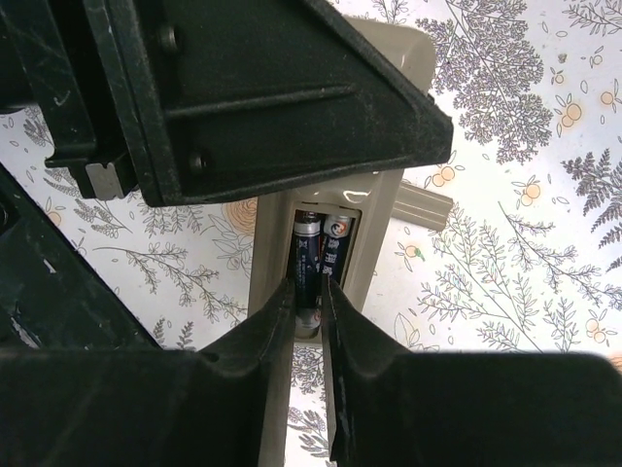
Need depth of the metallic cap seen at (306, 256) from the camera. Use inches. Approx. 6 inches
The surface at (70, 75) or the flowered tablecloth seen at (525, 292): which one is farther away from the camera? The flowered tablecloth seen at (525, 292)
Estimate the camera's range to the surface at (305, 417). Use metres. Approx. 0.27 metres
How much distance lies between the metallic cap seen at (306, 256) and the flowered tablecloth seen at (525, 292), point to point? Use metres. Approx. 0.20 metres
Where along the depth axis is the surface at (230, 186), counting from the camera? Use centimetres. Approx. 10 centimetres
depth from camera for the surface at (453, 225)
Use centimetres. Approx. 26 centimetres
